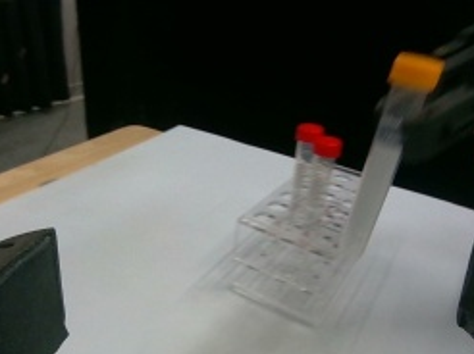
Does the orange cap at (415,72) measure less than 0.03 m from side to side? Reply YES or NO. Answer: YES
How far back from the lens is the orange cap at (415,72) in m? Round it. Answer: 0.19 m
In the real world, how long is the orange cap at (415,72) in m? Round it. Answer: 0.02 m
